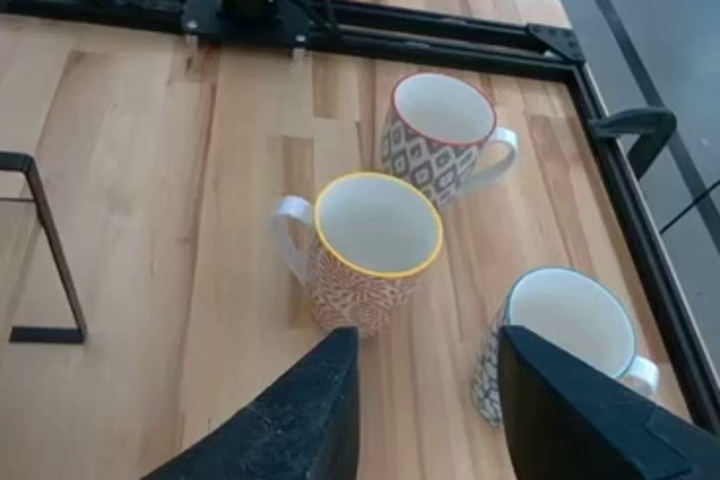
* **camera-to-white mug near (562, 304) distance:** 42.1 centimeters.
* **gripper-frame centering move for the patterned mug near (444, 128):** Right by 4.2 centimeters, then down by 3.7 centimeters.
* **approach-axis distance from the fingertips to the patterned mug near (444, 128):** 41.8 centimeters.
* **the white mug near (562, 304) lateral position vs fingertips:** Right by 11.0 centimeters.
